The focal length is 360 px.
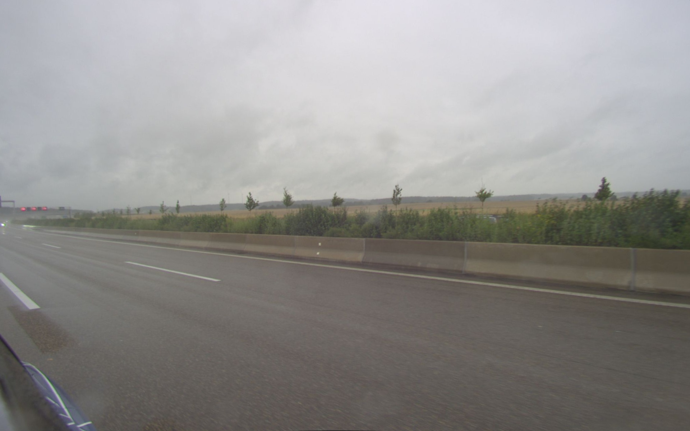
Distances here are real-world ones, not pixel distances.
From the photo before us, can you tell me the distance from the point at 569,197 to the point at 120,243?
1059 inches

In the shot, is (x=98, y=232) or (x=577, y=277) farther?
(x=98, y=232)

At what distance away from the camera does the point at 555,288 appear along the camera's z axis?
8.12 metres

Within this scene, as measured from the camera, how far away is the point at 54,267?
39.4ft

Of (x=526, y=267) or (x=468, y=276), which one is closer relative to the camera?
(x=526, y=267)

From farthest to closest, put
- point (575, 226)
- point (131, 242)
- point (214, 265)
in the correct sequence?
point (131, 242) > point (214, 265) > point (575, 226)

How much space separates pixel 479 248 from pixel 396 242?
8.48ft

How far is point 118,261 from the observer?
13563 mm

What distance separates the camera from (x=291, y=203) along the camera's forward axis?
180 feet

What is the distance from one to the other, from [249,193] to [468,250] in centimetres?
5537

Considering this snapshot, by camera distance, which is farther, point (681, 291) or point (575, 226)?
point (575, 226)

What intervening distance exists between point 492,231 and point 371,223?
4.09m

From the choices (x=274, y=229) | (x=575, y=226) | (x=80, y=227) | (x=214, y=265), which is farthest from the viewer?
(x=80, y=227)

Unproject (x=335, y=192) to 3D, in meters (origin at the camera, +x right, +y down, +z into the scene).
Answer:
(-0.60, -2.84, 48.49)

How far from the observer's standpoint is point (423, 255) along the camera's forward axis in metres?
10.5

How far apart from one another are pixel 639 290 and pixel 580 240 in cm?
148

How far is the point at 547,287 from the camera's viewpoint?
8302mm

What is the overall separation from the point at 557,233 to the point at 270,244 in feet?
35.2

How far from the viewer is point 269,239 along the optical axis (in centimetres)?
1541

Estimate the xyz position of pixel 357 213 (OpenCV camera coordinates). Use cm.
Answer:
(65, -4, 1317)

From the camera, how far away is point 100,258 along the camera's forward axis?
48.2ft

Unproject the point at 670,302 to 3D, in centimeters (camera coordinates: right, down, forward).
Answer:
(571, 148, 620)

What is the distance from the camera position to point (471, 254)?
9609 millimetres
